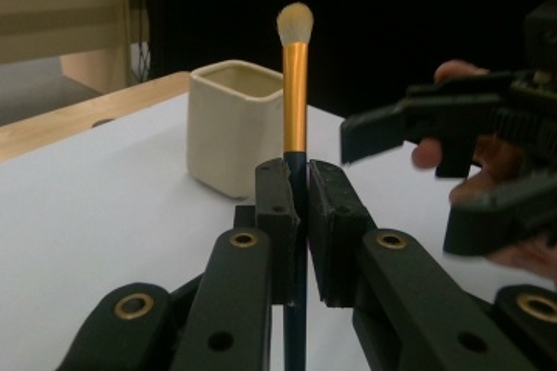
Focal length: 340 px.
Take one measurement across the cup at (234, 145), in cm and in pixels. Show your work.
Physical size ≈ 13.6 cm
Edges: (234, 61), (234, 197)
Size in pixels = 197 − 61 = 136 px
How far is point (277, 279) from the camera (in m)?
0.081
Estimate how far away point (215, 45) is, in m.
1.252
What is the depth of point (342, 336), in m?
0.236
